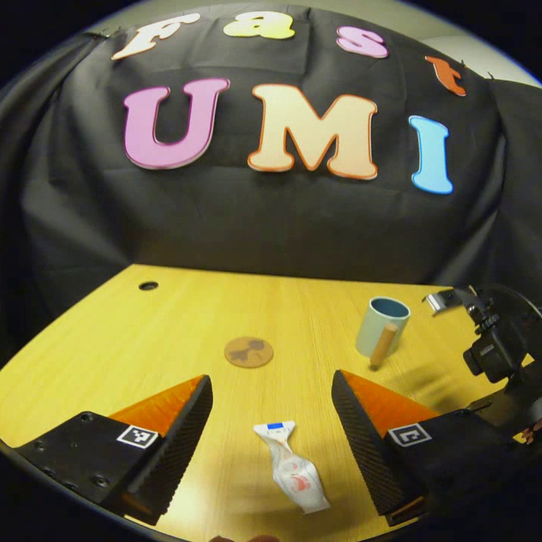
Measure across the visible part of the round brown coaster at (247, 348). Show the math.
Physical size ≈ 8.0 cm
Opposite edges: (224, 352), (272, 352)
Apparent size = 272 - 224 = 48 px
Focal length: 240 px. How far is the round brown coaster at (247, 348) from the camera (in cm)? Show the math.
Depth = focal length * physical size / apparent size = 240 * 8.0 / 48 = 40.0 cm
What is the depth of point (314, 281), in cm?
68.6
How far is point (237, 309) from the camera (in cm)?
51.0
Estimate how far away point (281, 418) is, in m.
0.258
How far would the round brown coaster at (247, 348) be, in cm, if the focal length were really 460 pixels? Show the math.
Depth = focal length * physical size / apparent size = 460 * 8.0 / 48 = 76.7 cm
